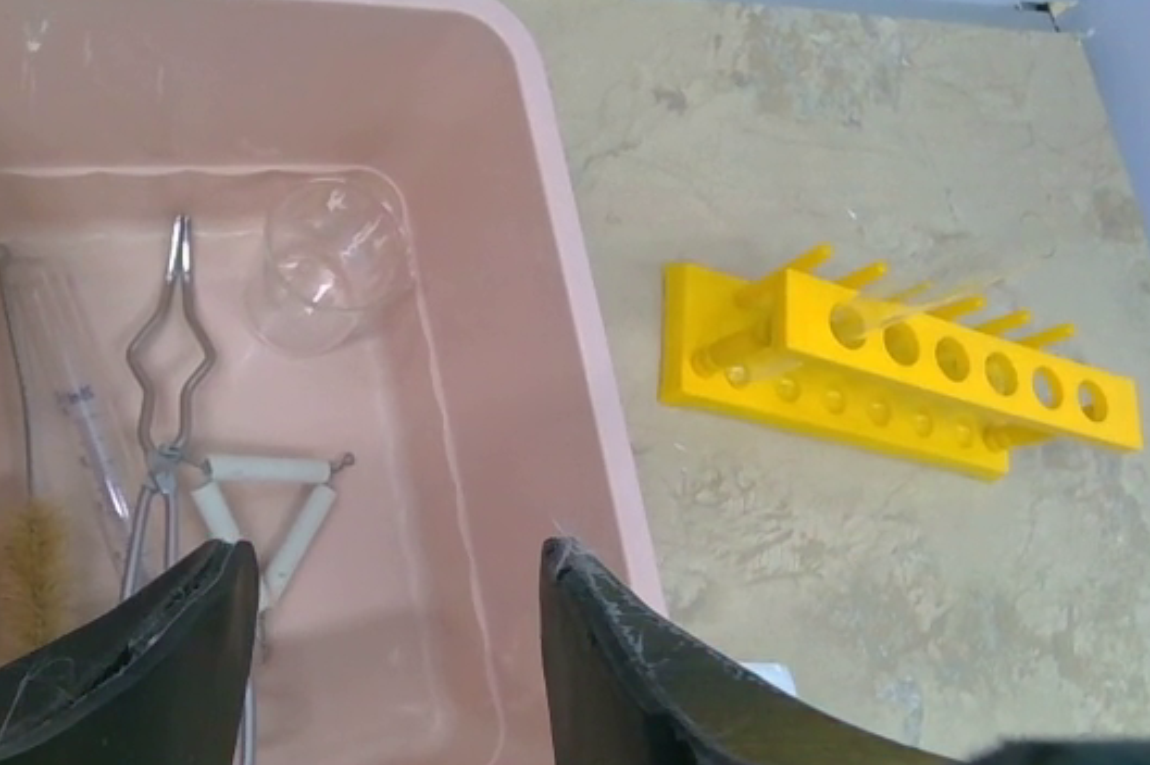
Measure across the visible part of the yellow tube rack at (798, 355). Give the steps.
Physical size ≈ 24.8 cm
Edges: (666, 305), (1138, 417)
Size in the image = √((1138 − 666)² + (417 − 305)²) = 485 px
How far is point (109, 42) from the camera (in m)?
0.296
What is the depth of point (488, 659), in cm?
38.6
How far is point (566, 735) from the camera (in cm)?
11.7
